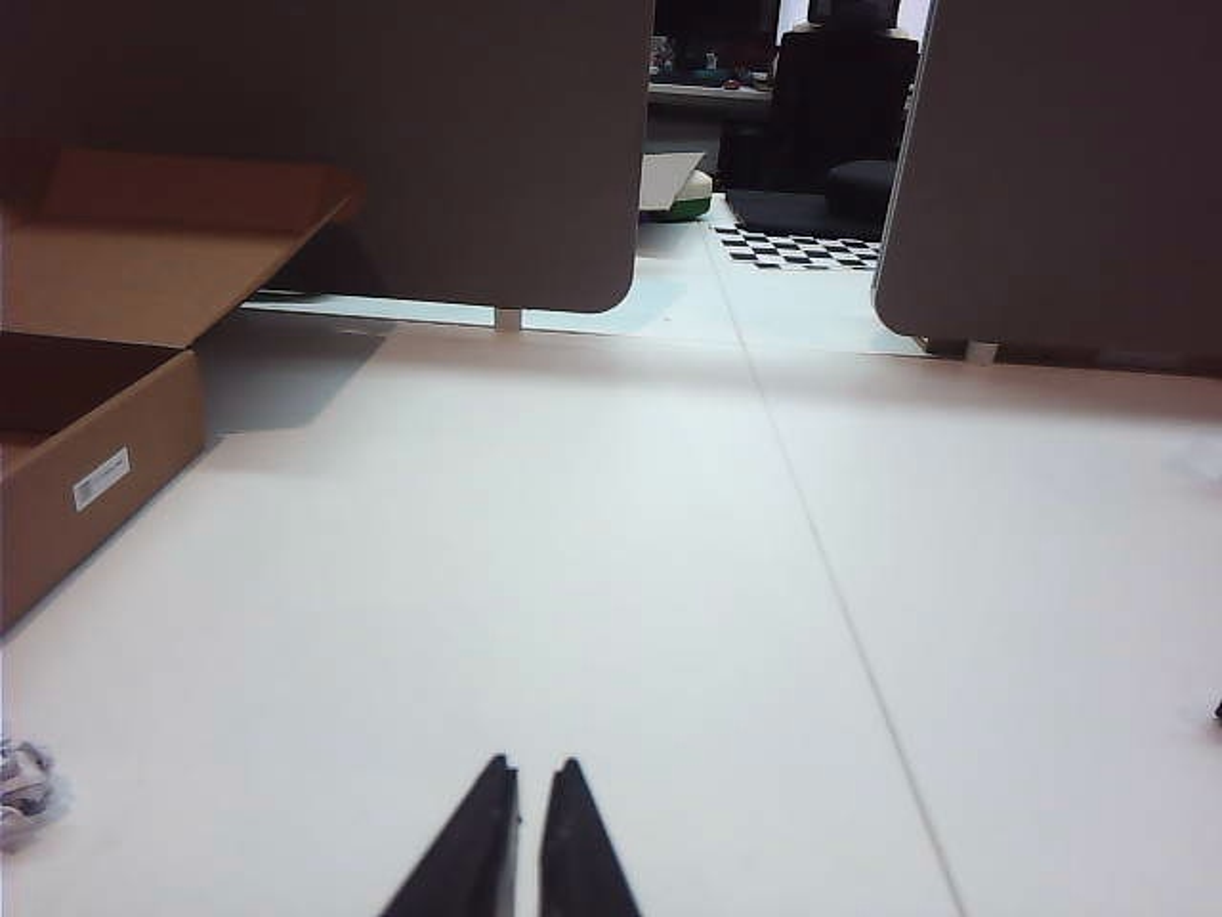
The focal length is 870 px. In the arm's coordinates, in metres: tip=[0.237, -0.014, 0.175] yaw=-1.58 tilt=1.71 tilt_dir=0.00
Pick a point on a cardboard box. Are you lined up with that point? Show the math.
Cardboard box: at (96, 449)
Where the gripper would land if lowered straight down: below the image
Offset right in the image ≈ -0.227 m
Offset up in the image ≈ 0.287 m
Image right, in the arm's axes = (cos(yaw), sin(yaw)) = (cos(-1.58), sin(-1.58)) = (-0.009, -1.000)
Image up, in the arm's axes = (-sin(yaw), cos(yaw)) = (1.000, -0.009)
Move = offset right × image right + offset up × image up = -0.227 × (-0.009, -1.000) + 0.287 × (1.000, -0.009) = (0.289, 0.224) m
Target = tip + move = (0.237, -0.014) + (0.289, 0.224) = (0.526, 0.210) m
Distance to move = √(0.289² + 0.224²) = 0.366 m
Lined up (within 0.02 m)? 0.366 ≥ 0.02, so no
